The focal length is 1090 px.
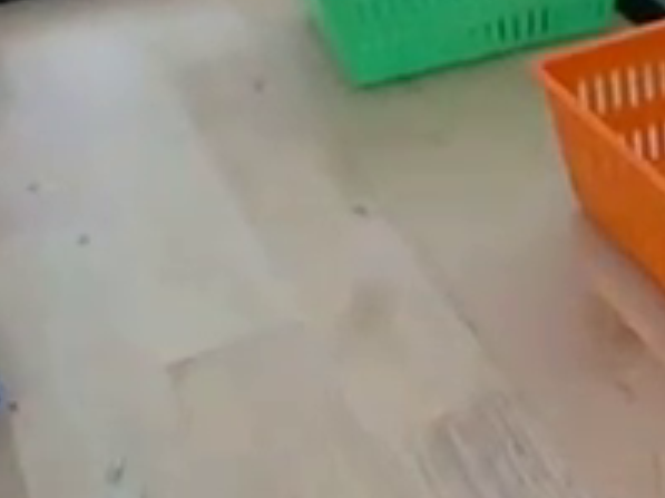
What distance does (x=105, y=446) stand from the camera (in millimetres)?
357

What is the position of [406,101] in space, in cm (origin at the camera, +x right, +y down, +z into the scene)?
(3.3, -6.3, 49.0)

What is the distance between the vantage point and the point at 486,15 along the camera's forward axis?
496 millimetres

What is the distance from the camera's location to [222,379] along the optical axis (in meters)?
0.370

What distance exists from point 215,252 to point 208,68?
0.457 feet

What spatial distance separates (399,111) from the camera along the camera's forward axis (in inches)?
19.02

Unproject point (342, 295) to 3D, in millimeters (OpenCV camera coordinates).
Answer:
(5, 16, 394)

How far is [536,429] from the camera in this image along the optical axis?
328 millimetres

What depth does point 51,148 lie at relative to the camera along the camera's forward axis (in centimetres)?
49.9

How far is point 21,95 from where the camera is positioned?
21.25 inches

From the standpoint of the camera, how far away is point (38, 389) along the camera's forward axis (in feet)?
1.257

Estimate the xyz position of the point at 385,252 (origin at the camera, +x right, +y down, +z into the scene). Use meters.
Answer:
(0.020, 0.001, 0.409)

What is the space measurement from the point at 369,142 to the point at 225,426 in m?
0.159

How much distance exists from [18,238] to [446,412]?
189 millimetres

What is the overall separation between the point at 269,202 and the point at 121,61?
14.6cm

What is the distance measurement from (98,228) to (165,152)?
0.051 metres

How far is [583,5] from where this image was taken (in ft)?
1.649
